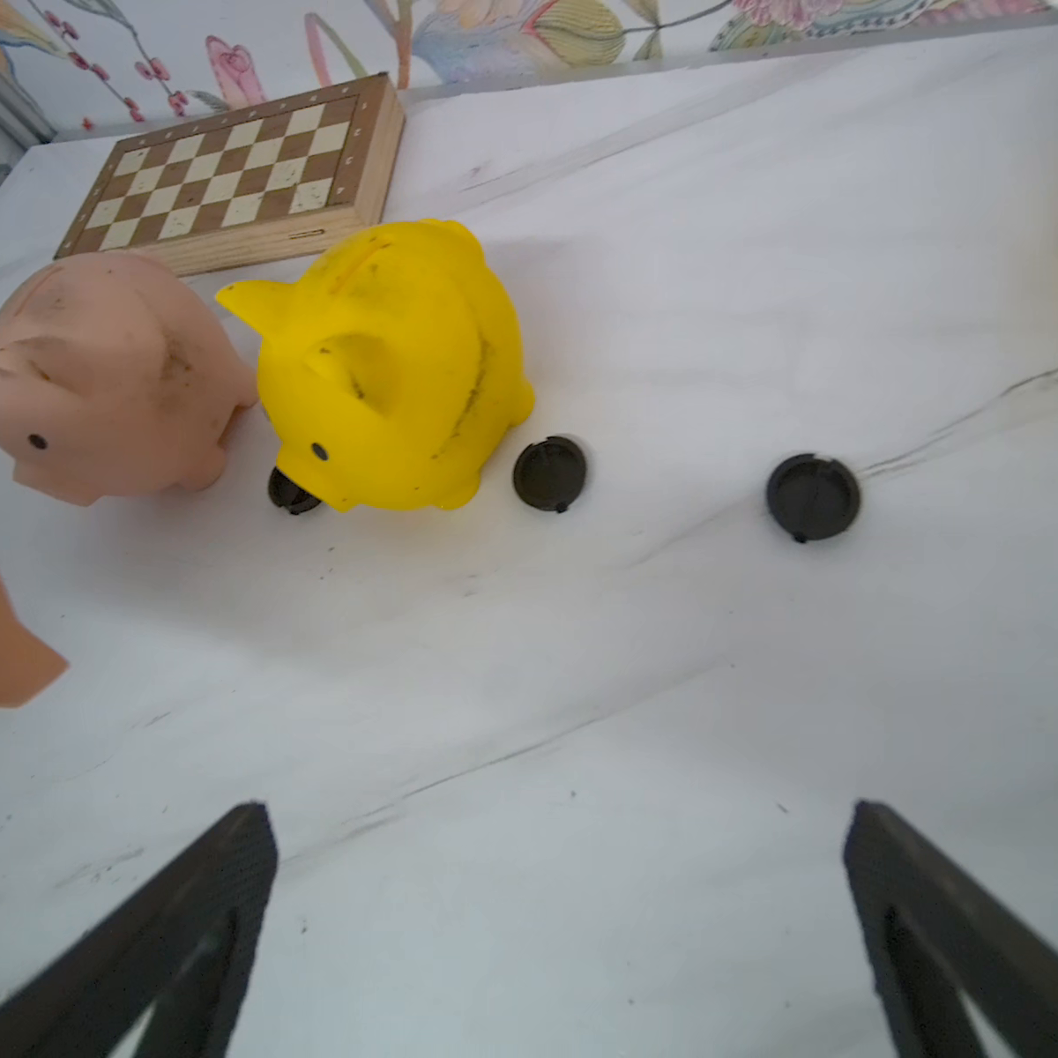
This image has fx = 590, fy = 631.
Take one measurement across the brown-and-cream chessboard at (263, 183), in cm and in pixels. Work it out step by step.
Real span ≈ 25.3 cm
Edge pixels: (67, 231), (396, 151)
Span in the image = sqrt((396 - 67)^2 + (231 - 151)^2) = 339 px
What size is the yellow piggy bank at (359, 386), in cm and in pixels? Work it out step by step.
Real span ≈ 10.3 cm
Edge pixels: (270, 419), (518, 330)
Span in the image = sqrt((518 - 270)^2 + (419 - 330)^2) = 263 px
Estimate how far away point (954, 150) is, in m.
0.304
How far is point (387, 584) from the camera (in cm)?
28.0
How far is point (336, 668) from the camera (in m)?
0.269
